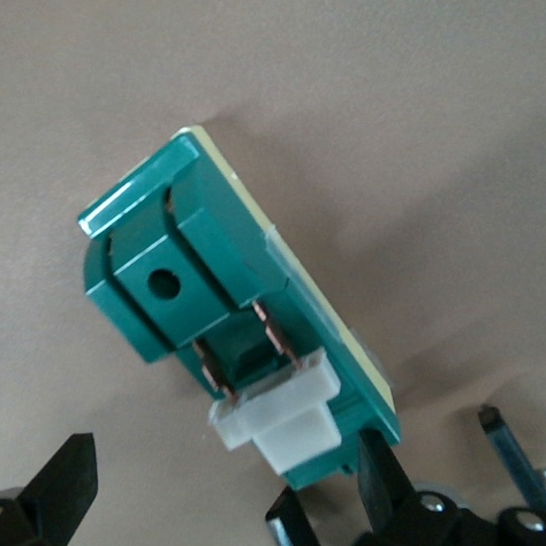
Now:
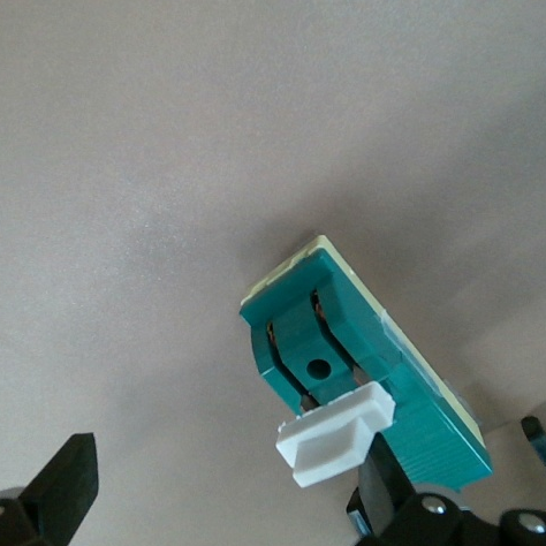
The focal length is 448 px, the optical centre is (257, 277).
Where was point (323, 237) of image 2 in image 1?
[196, 126]
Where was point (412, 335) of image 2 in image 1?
[313, 269]
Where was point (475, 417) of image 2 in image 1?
[386, 376]
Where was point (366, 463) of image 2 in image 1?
on the gripper
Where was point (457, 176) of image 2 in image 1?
[369, 50]
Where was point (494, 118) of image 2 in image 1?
out of view
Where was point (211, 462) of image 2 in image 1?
[69, 437]
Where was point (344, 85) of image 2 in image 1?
out of view
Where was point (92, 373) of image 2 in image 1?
out of view
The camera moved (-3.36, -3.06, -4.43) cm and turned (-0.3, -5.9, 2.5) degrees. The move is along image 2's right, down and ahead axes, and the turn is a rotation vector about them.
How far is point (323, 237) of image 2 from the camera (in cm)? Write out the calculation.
In image 1: (196, 126)
Lens distortion: small
Without the rotation = (196, 126) rotated by (0.3, 5.9, -2.5) degrees = (236, 127)
Disparity in y = 127 - 237 = -110 px
Pixels from centre = 127 - 277 = -150 px
Depth = (focal length * move down - pixels from centre * move ahead) / disparity = (448 * (-3.06) - (-150) * (-4.43)) / (-110) = (-1370.88 - 664.5) / (-110) = -2035.38 / (-110) = 18.5 cm
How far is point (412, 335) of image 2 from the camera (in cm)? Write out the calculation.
In image 1: (313, 269)
Lens distortion: small
Without the rotation = (313, 269) rotated by (0.3, 5.9, -2.5) degrees = (360, 263)
Disparity in y = 263 - 335 = -72 px
Pixels from centre = 263 - 277 = -14 px
Depth = (focal length * move down - pixels from centre * move ahead) / disparity = (448 * (-3.06) - (-14) * (-4.43)) / (-72) = (-1370.88 - 62.02) / (-72) = -1432.9 / (-72) = 19.9 cm
